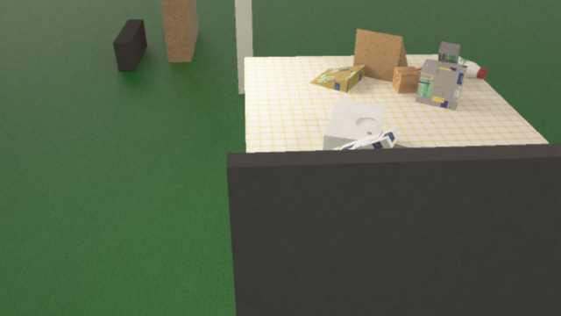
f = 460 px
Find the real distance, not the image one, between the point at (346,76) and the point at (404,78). Approx. 14.9 cm.
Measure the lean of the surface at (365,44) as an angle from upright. Approx. 0 deg.
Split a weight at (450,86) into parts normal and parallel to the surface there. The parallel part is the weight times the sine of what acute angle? Approx. 90 deg.
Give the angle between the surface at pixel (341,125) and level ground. Approx. 0 deg.
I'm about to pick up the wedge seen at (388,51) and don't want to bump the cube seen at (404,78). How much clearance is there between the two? Approx. 1.3 cm.
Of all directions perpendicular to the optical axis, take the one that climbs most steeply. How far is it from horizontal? Approx. 56 deg.
